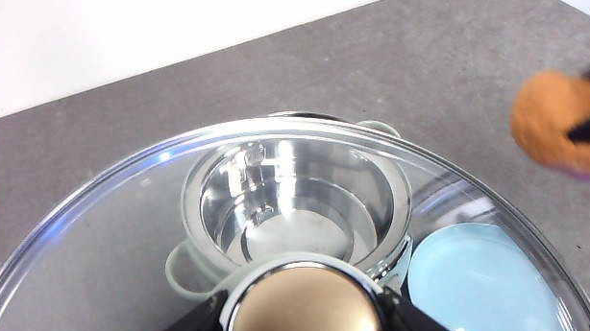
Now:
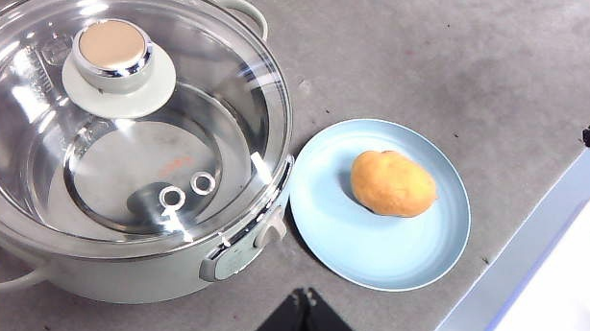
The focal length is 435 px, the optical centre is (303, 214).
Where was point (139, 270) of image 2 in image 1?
hidden
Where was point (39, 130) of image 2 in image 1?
[235, 203]
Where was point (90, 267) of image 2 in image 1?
hidden
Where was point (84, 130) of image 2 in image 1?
[259, 210]
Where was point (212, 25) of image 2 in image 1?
[360, 143]
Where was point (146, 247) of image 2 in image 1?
hidden
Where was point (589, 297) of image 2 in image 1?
out of view
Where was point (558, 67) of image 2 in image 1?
out of view
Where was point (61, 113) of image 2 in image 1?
[248, 196]
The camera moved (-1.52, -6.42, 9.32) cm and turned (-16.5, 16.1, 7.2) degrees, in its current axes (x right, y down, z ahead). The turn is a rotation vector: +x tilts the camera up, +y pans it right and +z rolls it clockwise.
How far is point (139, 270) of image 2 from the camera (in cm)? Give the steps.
In image 1: hidden, so can't triangulate
Depth ≈ 29.5 cm
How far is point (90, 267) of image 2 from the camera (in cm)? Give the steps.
In image 1: hidden, so can't triangulate
Depth ≈ 28.5 cm
